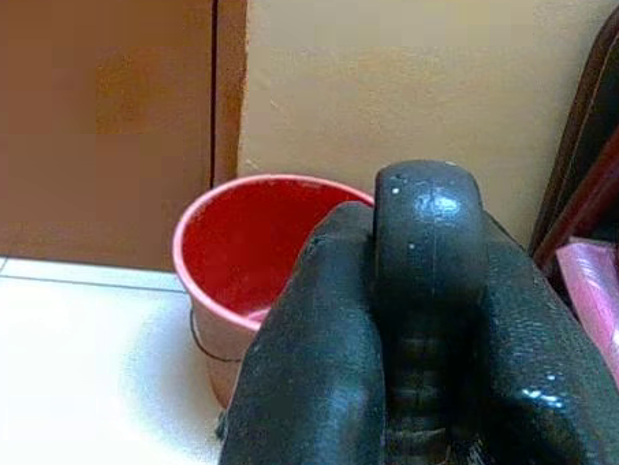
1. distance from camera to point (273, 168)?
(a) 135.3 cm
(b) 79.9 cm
b
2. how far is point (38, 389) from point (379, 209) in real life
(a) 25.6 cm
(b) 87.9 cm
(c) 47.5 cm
b
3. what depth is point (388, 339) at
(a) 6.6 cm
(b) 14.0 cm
a
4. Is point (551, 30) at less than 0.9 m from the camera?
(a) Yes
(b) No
a
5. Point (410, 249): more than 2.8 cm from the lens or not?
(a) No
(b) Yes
b
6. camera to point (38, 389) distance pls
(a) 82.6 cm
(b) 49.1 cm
a
